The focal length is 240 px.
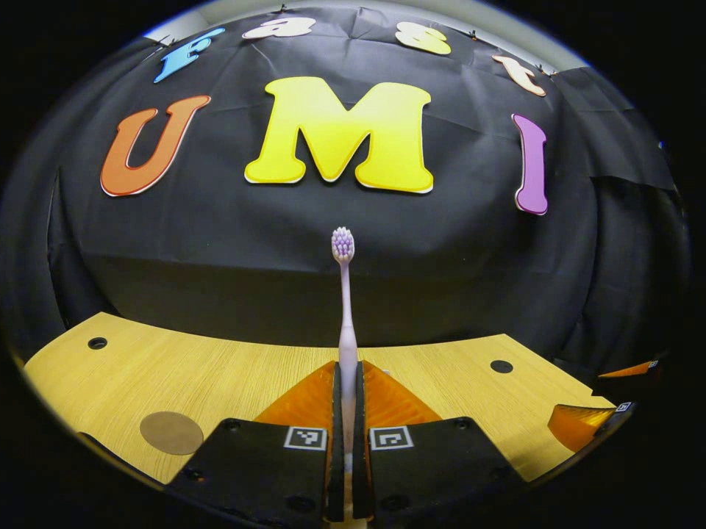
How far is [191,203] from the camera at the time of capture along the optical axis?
356mm

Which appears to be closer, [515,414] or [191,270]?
[515,414]

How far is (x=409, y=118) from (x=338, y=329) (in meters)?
0.498

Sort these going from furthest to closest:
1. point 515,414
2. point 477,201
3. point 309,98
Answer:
point 477,201
point 309,98
point 515,414

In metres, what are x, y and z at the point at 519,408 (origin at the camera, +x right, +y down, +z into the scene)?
(0.270, 0.262, 0.235)

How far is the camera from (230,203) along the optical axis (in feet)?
1.216

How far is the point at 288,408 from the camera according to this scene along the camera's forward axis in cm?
8.2

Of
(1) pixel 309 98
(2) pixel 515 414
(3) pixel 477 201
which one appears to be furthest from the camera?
(3) pixel 477 201

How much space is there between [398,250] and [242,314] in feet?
1.080

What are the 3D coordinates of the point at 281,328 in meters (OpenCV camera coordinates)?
(-0.141, 0.143, 0.432)

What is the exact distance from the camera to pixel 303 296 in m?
0.422

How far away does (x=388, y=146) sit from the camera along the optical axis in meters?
0.378

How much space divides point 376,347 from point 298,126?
1.712 feet

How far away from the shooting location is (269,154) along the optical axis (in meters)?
0.361

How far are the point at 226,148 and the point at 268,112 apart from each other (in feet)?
0.365

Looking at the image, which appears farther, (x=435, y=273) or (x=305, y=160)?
(x=435, y=273)

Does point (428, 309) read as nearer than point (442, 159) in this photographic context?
No

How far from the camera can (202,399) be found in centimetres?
22.9

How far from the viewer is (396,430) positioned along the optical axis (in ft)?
0.200

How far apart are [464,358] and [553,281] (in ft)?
1.346

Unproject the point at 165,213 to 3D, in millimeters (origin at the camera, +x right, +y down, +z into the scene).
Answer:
(-372, -118, 346)

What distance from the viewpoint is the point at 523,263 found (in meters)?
0.473

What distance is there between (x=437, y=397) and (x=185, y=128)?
752 millimetres
